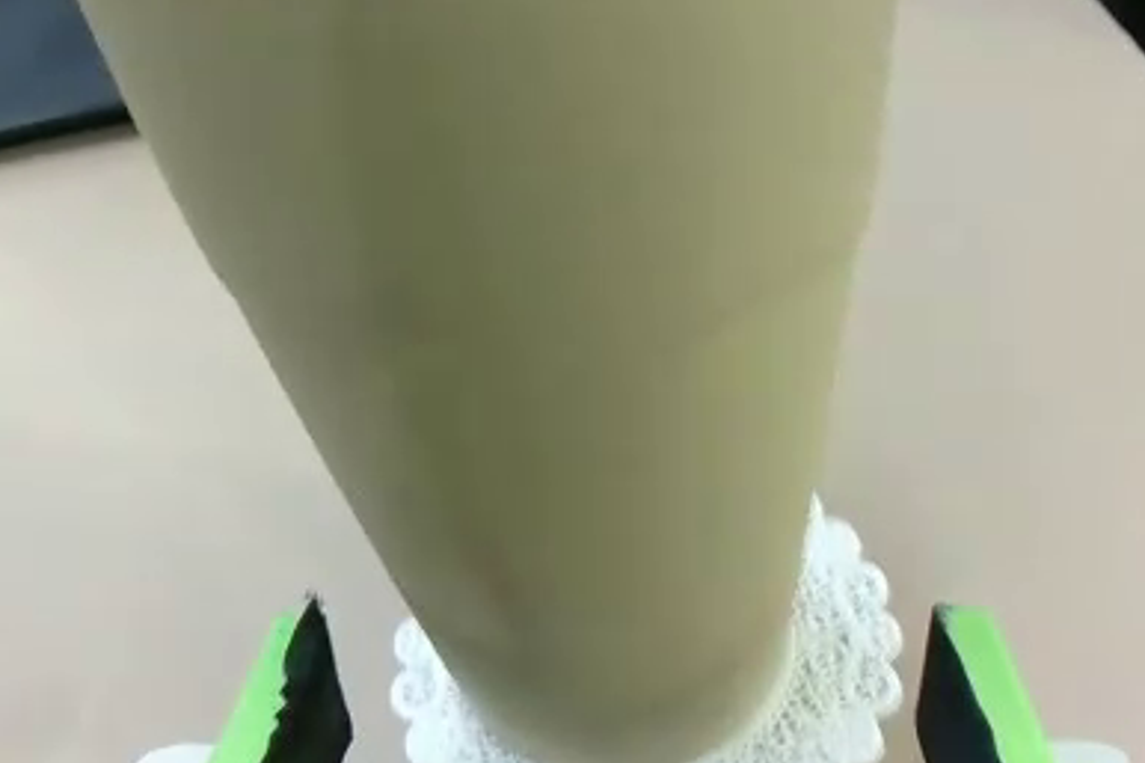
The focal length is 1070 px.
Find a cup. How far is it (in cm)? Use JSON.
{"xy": [487, 13], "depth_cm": 6.8}
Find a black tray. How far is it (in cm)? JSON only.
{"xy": [4, 72], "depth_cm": 43.9}
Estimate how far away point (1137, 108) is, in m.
0.319
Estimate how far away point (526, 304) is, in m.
0.088
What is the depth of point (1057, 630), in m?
0.191
